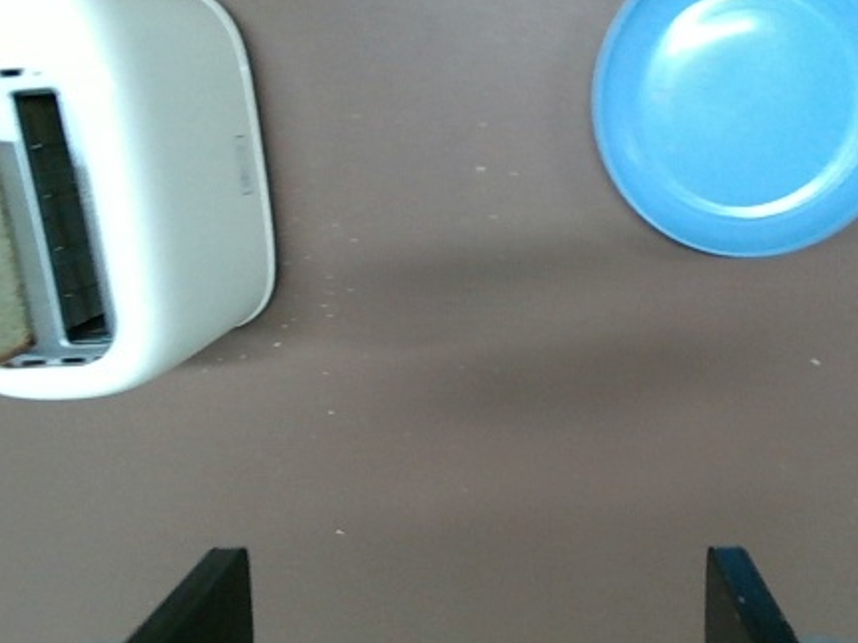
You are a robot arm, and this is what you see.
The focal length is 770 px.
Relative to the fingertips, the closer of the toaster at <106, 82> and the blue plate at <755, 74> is the toaster.
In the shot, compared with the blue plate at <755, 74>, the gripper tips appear lower.
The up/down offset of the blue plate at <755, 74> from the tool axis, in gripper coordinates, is 0.159 m up.
